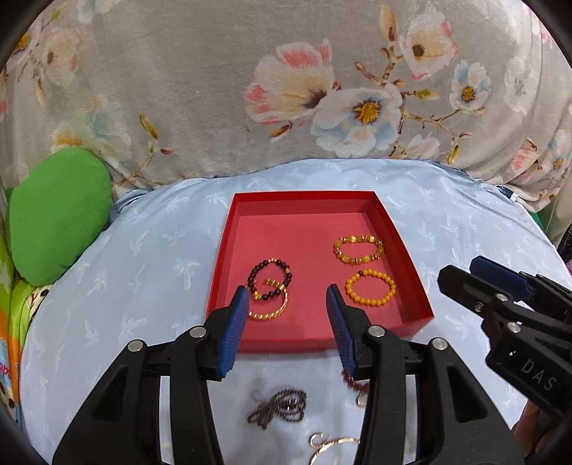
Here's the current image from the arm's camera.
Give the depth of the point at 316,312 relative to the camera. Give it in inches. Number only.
9.9
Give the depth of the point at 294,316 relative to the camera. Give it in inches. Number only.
9.8
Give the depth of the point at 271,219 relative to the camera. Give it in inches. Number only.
14.8
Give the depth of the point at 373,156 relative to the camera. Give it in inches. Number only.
20.6
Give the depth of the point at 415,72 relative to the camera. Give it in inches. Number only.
12.6
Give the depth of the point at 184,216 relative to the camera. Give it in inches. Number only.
14.6
